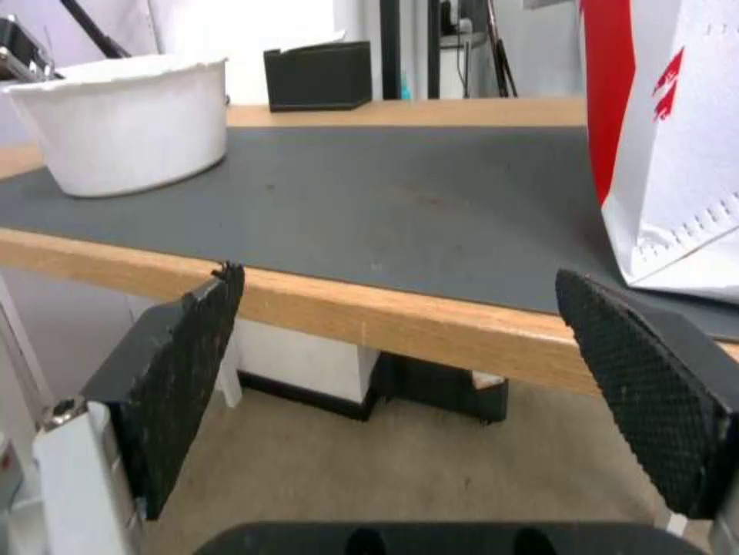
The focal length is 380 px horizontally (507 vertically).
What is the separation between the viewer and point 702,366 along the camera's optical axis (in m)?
0.077

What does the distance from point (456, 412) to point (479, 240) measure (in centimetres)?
101.4

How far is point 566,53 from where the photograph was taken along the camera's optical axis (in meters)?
2.517

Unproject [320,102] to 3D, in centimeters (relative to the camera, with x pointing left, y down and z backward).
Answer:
(10.9, -27.5, -78.7)

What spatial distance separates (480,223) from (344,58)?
0.542 meters

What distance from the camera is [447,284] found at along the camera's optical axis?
24.8 centimetres

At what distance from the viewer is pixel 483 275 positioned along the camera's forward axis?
9.89 inches

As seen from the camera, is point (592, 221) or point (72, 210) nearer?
point (592, 221)

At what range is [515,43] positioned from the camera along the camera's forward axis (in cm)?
260.6

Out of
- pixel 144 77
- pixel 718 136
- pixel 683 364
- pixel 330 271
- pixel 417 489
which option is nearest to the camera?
pixel 683 364

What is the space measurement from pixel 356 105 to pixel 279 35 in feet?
0.912

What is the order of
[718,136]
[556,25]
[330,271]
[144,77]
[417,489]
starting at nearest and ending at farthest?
[718,136] → [330,271] → [144,77] → [417,489] → [556,25]

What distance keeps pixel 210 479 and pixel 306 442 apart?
295 millimetres

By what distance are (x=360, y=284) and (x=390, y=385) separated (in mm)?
1078

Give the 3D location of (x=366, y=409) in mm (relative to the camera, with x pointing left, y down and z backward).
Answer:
(21, 328, -1236)

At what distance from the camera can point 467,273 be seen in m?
0.254

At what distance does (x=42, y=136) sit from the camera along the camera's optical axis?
0.414m

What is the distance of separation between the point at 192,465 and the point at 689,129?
1.314 m

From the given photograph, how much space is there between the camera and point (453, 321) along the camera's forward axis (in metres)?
0.228

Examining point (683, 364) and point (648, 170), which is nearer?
point (683, 364)

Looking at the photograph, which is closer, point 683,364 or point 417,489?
point 683,364

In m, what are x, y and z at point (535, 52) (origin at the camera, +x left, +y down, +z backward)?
(-1.128, -1.162, -2.585)

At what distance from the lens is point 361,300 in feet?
0.816
